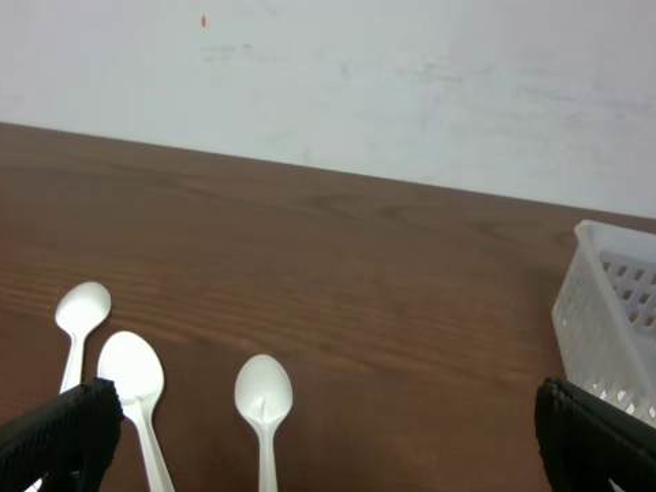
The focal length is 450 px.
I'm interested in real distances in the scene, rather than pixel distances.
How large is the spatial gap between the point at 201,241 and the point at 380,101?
0.955 feet

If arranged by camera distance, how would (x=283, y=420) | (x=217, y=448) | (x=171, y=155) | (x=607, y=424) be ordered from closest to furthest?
(x=607, y=424)
(x=217, y=448)
(x=283, y=420)
(x=171, y=155)

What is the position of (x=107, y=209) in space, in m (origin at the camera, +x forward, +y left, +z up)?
(0.459, 0.231, 0.038)

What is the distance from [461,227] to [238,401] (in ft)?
1.126

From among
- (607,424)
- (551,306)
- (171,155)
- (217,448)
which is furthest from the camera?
(171,155)

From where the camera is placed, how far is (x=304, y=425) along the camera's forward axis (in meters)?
0.276

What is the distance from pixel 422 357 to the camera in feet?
1.111

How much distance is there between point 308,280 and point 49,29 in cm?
47.8

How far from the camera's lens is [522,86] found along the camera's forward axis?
538 millimetres

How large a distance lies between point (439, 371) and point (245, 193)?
0.308 metres

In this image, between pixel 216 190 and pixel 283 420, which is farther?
pixel 216 190

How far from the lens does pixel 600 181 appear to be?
59.2 cm

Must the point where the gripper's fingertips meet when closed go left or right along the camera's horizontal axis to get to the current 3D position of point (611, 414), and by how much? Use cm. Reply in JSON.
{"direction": "right", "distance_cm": 5.0}

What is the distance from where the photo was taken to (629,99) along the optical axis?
53.4 centimetres

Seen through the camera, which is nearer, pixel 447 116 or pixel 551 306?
pixel 551 306

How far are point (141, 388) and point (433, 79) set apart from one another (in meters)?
0.466

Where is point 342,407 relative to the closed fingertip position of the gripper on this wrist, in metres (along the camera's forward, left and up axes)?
(0.196, -0.011, -0.072)

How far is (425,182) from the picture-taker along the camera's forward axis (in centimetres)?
61.7

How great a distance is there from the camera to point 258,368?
302mm

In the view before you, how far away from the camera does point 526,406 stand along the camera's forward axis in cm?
31.1

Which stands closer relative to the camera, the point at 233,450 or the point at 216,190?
the point at 233,450

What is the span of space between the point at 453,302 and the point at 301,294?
0.447ft

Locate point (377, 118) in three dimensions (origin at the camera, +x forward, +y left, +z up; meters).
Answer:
(0.574, -0.064, 0.165)

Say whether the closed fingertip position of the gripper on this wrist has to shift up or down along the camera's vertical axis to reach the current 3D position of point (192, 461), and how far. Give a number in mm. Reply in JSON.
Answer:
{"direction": "down", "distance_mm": 87}

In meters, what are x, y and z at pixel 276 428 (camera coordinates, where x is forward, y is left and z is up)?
(0.267, 0.031, -0.110)

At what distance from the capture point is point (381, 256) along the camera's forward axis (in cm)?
44.9

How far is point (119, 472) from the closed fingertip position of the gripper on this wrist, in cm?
20.1
